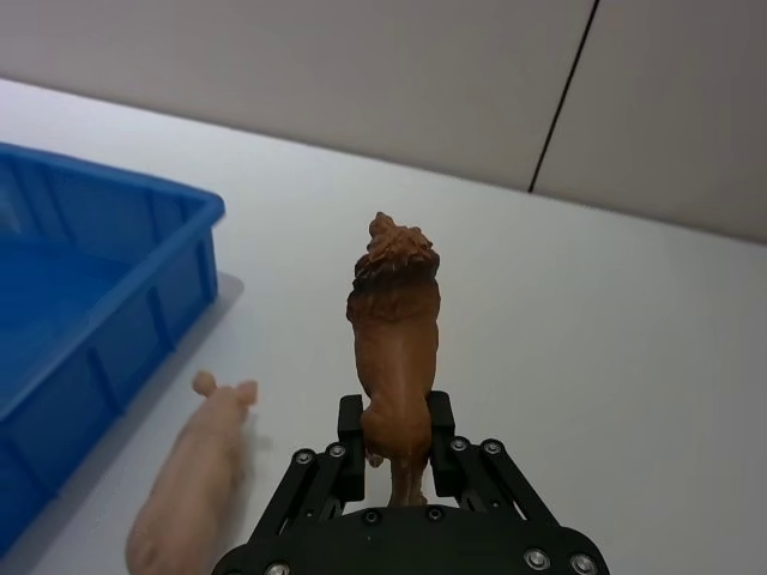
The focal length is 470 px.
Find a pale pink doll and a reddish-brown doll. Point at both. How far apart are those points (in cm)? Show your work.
Pale pink doll: pixel (193, 480), depth ≈ 18.0 cm
Reddish-brown doll: pixel (396, 342), depth ≈ 16.3 cm
Gap across the image ≈ 9.5 cm
Depth gap = 18.0 − 16.3 = 1.7 cm
Total distance = √(gap across the image² + depth gap²) = √(9.5² + 1.7²) = 9.7 cm
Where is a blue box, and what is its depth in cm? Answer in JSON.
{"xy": [109, 312], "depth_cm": 21.2}
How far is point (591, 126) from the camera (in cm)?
44.5
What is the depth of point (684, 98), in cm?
41.1
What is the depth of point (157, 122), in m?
0.510
